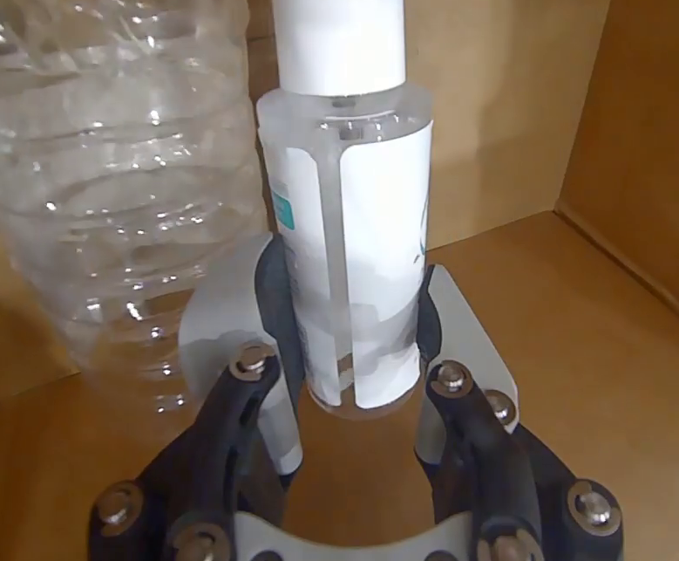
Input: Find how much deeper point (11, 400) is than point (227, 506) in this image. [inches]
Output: Along the optical axis, point (11, 400) is offset behind point (227, 506) by 4.4in.
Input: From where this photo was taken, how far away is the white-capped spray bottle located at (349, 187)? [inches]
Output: The camera sees the white-capped spray bottle located at (349, 187) at a depth of 3.5in.
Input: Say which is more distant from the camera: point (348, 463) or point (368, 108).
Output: Between point (348, 463) and point (368, 108), the one lying at greater depth is point (348, 463).
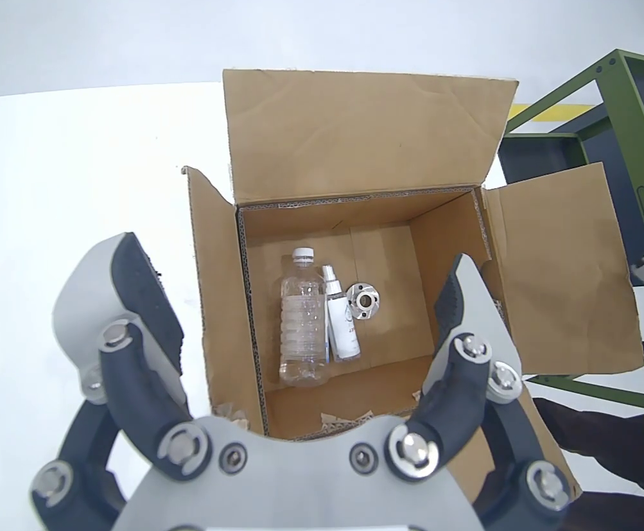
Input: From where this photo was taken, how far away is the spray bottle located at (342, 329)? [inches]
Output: The camera sees the spray bottle located at (342, 329) at a depth of 17.5in.
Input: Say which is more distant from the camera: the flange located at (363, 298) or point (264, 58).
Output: Between the flange located at (363, 298) and point (264, 58), the one lying at greater depth is point (264, 58).
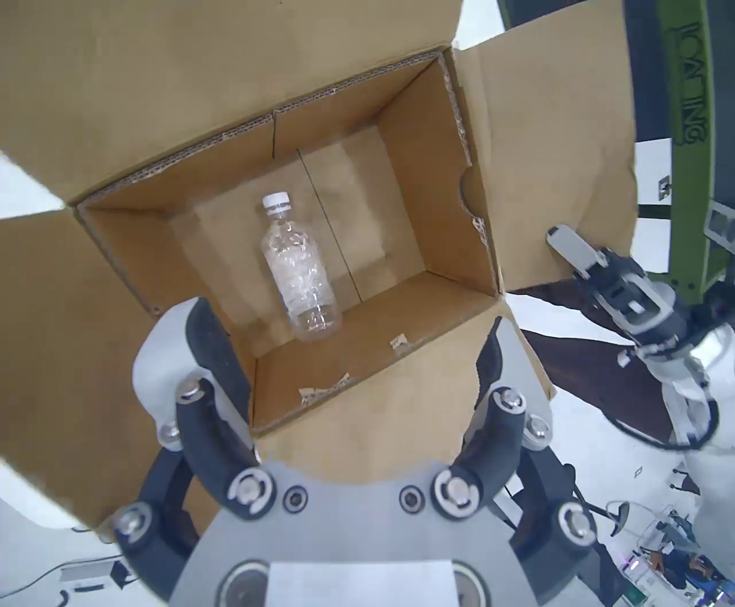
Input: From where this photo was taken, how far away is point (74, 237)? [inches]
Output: The camera sees point (74, 237) at a depth of 6.3in.
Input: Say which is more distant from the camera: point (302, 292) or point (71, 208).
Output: Between point (302, 292) and point (71, 208), the one lying at greater depth is point (302, 292).
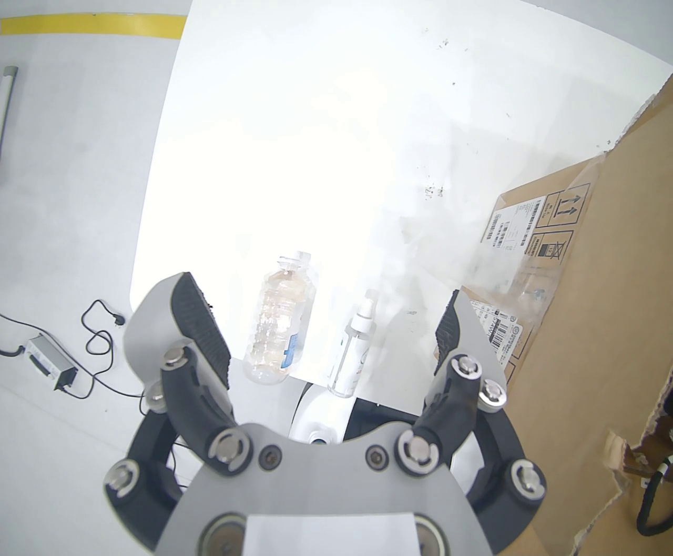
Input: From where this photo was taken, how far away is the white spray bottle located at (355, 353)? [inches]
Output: The camera sees the white spray bottle located at (355, 353) at a depth of 13.1in.
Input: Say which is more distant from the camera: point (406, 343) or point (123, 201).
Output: Between point (406, 343) and point (123, 201), the one lying at greater depth is point (123, 201).
